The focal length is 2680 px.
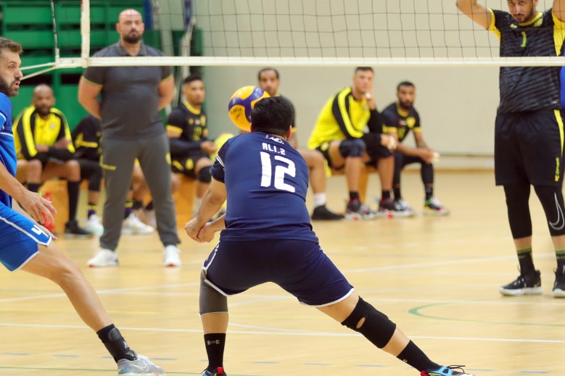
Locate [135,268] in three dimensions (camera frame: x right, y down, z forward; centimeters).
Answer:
(-109, 59, 1974)

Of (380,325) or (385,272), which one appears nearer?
(380,325)

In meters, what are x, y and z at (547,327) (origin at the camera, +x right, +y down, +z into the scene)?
(1.33, 0.70, 13.42)

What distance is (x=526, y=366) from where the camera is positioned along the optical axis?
11314 mm

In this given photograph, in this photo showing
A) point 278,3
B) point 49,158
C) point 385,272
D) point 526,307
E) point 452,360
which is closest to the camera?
point 452,360

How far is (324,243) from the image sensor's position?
74.6ft

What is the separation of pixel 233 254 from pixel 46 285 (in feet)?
27.3

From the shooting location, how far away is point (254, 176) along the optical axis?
10.2 metres

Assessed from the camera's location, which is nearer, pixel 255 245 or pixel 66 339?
pixel 255 245

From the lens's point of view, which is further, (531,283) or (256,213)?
(531,283)

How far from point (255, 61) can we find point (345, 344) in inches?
134

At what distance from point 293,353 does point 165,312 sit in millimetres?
2930

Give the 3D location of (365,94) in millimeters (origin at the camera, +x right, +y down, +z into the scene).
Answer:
(852, -964, 27585)

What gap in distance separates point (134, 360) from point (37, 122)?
1544cm

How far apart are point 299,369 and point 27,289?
6.61 m

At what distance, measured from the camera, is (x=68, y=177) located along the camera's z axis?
1015 inches

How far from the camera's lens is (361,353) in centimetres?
1223

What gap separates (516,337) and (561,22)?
9.79ft

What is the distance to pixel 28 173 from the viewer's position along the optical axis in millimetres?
25274

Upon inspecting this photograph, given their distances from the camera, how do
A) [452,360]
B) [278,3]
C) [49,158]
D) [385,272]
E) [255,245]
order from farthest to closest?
[278,3], [49,158], [385,272], [452,360], [255,245]

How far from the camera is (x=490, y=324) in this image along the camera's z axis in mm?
13681

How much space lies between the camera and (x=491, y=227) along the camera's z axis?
24953mm

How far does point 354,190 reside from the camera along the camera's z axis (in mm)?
27397
